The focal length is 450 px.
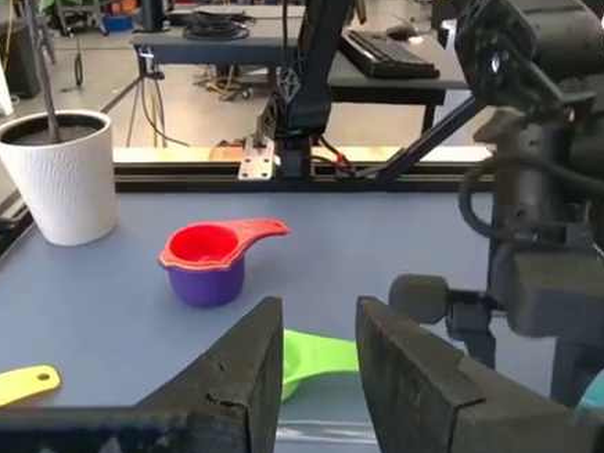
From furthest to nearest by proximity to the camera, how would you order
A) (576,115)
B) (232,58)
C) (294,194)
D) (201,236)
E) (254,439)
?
(232,58), (294,194), (201,236), (576,115), (254,439)

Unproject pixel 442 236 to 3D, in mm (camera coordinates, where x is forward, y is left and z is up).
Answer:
(585, -179, -13)

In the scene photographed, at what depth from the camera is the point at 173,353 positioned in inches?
16.03

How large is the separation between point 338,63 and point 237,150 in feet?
1.592

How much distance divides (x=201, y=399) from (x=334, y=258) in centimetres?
48.2

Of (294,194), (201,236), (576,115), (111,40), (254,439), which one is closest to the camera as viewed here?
(254,439)

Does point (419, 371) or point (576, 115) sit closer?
point (419, 371)

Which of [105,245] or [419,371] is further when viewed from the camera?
[105,245]

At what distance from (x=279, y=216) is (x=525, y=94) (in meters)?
0.386

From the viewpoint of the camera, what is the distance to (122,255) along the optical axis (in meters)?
0.531

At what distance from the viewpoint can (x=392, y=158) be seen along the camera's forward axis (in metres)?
0.670

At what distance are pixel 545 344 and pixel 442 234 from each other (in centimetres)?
19.2

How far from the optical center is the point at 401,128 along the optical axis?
3.098m

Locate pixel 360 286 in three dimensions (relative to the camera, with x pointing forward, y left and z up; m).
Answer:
(0.496, -0.064, -0.066)

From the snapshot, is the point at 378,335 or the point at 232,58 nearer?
the point at 378,335

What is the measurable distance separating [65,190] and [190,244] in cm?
16.6

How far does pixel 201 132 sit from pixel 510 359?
290.6 centimetres

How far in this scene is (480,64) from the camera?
0.297m

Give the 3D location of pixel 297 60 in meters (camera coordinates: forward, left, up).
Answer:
(0.573, 0.007, 0.210)

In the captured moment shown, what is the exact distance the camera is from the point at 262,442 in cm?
7.1

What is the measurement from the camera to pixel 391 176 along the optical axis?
26.57 inches

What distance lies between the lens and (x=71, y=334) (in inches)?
16.57

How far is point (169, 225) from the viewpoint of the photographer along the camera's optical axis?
0.592 meters
